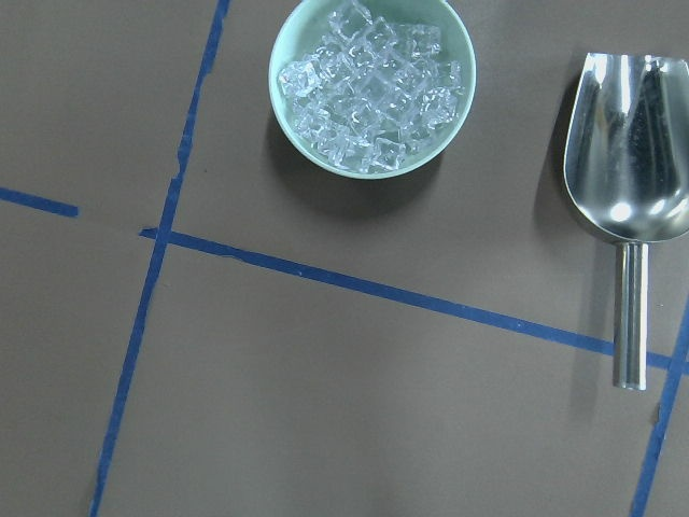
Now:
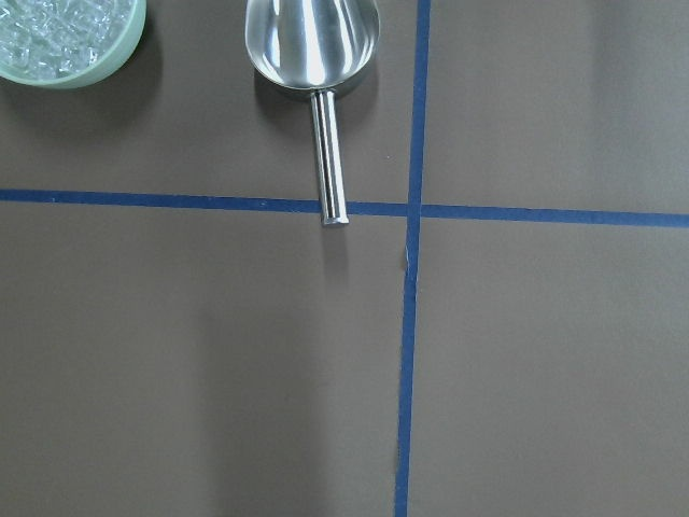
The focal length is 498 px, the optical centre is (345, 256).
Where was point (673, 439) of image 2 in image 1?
out of view
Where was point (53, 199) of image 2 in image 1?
[299, 273]
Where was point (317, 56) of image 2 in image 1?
[624, 193]
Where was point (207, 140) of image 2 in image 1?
[473, 247]
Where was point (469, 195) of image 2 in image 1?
out of view
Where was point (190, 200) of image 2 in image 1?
[442, 305]
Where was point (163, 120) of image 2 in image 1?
[430, 216]
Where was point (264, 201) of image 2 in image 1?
[520, 323]
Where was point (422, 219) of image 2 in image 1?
[683, 377]
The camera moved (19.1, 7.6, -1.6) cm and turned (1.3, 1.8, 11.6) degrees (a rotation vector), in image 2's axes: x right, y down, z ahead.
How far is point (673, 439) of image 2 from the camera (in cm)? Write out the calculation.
In image 1: out of view, so can't triangulate
Estimated depth ~ 38.0 cm
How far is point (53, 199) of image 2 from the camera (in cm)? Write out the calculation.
In image 1: (299, 273)
Lens distortion: small
With the camera's turn undone = (299, 273) rotated by (-1.3, -1.8, -11.6) degrees = (289, 295)
Disparity in x = 289 - 53 = 236 px
Pixels from centre = 289 - 345 = -56 px
Depth = (focal length * move right - pixels from centre * move ahead) / disparity = (498 * 19.1 - (-56) * (-1.6)) / 236 = (9511.8 - 89.6) / 236 = 9422.2 / 236 = 39.9 cm
